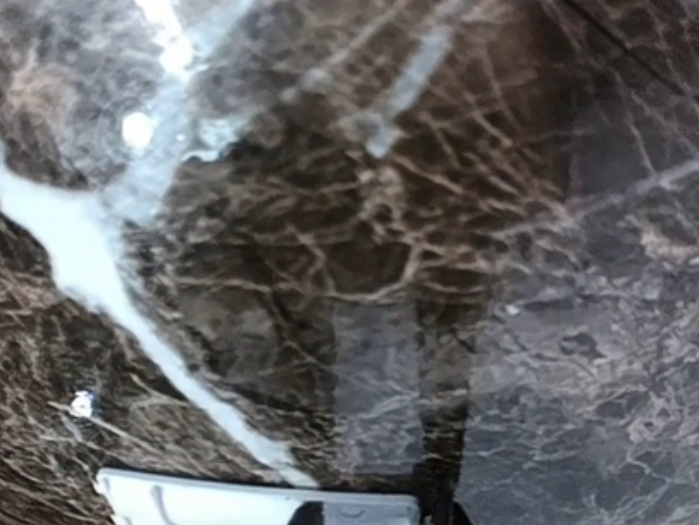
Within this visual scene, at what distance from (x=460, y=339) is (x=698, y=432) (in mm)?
50

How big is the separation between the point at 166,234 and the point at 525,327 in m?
0.04

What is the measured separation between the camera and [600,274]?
0.210 feet

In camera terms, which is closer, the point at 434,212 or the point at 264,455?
the point at 434,212

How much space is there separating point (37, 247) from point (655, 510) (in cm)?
11.7

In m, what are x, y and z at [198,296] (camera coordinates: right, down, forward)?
(-0.018, 0.004, 0.068)

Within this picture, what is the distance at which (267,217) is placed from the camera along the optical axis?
6.1 cm

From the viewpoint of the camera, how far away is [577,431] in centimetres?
8.2

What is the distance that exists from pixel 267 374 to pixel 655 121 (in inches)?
2.17

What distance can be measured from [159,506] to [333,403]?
45 millimetres

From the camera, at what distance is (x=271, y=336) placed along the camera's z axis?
71 mm

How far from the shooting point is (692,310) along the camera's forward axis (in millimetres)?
67

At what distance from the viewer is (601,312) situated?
0.07 metres

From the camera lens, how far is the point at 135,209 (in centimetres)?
6.1

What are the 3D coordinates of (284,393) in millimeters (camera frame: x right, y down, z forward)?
(-9, 18, 78)

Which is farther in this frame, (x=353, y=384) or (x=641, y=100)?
(x=353, y=384)

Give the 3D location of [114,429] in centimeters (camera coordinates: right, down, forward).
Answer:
(-3.7, 2.7, 8.6)

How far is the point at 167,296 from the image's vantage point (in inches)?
2.68

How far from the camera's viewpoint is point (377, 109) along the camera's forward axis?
0.173 ft

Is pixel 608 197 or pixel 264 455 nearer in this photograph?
pixel 608 197
